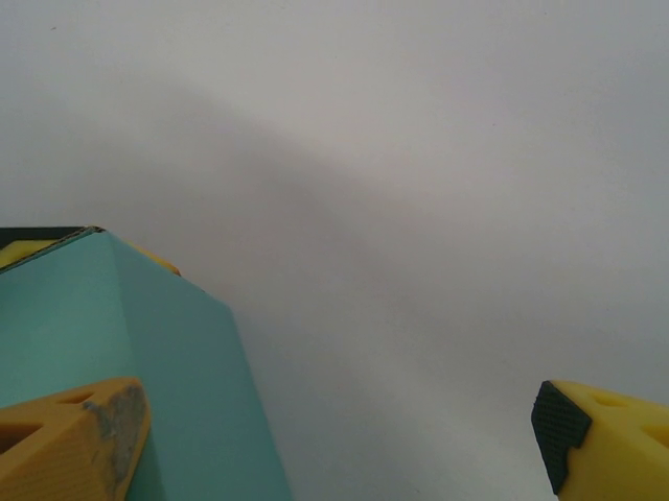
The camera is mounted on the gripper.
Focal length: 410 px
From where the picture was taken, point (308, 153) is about 23.3 centimetres away.
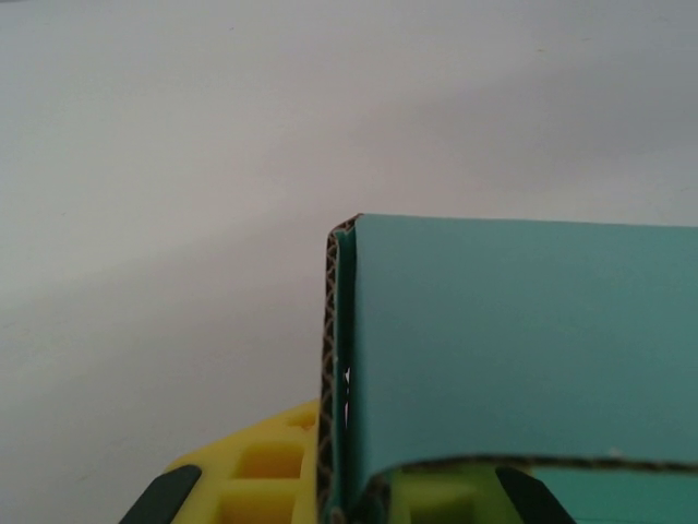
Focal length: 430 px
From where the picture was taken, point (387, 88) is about 27.3 centimetres away.
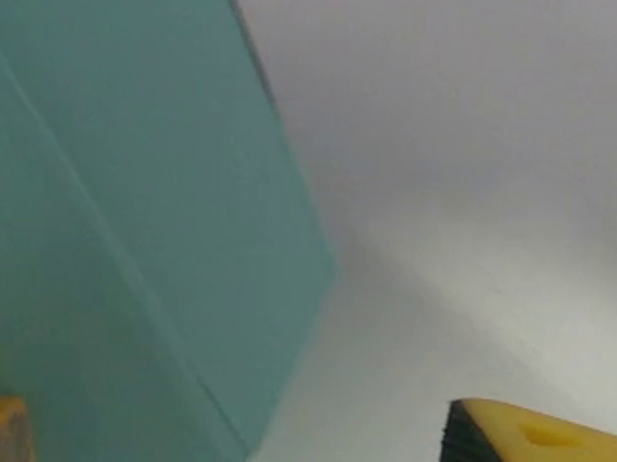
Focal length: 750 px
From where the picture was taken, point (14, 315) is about 8.6 centimetres away.
